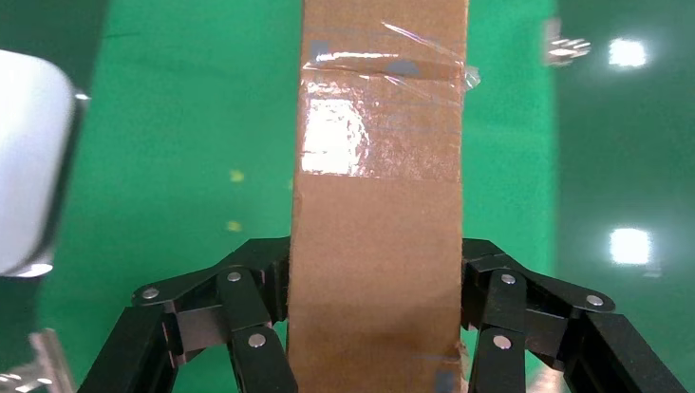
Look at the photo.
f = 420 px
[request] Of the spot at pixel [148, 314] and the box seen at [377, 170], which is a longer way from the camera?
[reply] The box seen at [377, 170] is the more distant one.
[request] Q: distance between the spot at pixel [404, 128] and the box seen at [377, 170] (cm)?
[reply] Close to 1.5 centimetres.
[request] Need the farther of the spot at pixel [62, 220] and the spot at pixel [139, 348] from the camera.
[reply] The spot at pixel [62, 220] is the farther one.
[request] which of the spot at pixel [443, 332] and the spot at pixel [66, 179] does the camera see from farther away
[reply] Farther: the spot at pixel [66, 179]
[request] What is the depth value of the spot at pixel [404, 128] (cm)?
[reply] Its depth is about 12.4 centimetres.
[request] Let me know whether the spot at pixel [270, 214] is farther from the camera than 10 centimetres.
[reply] Yep
